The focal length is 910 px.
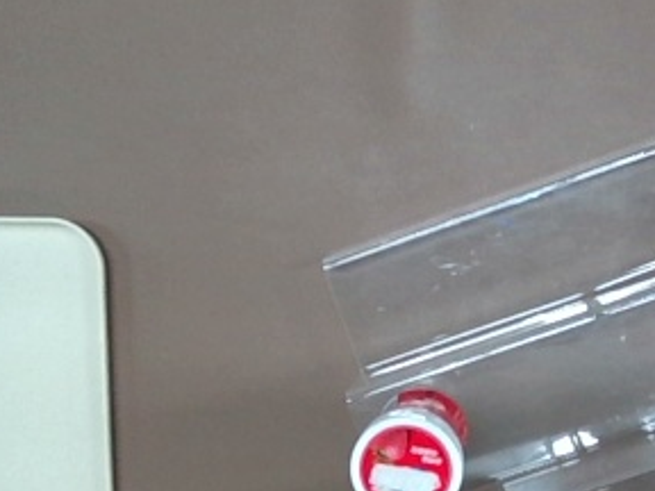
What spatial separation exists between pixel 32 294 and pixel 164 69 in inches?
6.77

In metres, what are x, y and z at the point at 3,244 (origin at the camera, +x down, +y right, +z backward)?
(0.002, -0.208, -0.646)

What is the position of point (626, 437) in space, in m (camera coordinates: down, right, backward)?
(0.122, 0.189, -0.548)

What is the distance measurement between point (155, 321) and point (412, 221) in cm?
18.3

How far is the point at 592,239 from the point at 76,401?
1.174 ft

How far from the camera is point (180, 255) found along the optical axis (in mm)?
617

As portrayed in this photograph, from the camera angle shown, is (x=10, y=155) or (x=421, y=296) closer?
(x=421, y=296)

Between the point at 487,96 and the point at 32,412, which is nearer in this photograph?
the point at 487,96

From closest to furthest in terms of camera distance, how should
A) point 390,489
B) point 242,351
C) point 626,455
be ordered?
point 390,489, point 626,455, point 242,351

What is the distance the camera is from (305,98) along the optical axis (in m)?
0.594

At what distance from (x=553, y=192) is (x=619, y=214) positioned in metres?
0.044

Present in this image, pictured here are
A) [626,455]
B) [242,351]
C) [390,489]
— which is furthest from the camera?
[242,351]

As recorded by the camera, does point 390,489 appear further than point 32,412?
No

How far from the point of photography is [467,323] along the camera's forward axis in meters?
0.567

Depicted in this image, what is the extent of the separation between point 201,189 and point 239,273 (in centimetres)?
5.9

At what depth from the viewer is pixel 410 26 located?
0.577 meters

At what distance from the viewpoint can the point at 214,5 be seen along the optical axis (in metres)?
0.607

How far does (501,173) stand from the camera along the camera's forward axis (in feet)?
1.849

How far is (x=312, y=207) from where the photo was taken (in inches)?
23.38

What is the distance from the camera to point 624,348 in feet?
1.801

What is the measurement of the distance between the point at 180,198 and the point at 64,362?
136 millimetres

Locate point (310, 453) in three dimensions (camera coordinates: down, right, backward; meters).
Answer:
(0.138, -0.012, -0.599)

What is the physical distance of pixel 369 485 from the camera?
426 mm
